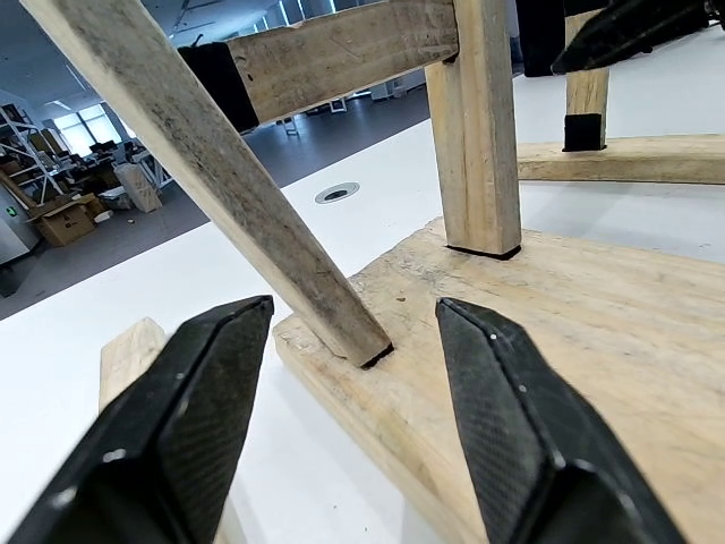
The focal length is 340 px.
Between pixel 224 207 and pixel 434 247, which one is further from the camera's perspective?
pixel 434 247

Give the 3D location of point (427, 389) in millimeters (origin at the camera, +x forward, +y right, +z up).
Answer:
(125, 24, -36)

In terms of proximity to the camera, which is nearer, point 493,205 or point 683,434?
point 683,434

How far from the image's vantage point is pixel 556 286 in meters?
0.149

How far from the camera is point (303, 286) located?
117 mm

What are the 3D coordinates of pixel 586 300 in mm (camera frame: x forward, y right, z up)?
(137, 90, -4)

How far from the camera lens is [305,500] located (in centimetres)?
13.2

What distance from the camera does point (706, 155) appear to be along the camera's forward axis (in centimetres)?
21.3

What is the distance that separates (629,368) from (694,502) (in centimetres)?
4.0

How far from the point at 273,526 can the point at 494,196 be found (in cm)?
16.7

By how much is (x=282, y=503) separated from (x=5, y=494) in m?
0.167

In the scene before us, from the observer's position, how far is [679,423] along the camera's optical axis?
9.3 cm

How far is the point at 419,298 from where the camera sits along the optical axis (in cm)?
17.0

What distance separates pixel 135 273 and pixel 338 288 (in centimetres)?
36.1

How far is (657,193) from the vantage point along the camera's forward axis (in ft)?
0.751

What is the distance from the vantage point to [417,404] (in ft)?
0.397

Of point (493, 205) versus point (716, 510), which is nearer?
point (716, 510)

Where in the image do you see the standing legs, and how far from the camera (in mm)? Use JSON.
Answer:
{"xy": [482, 124], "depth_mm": 155}
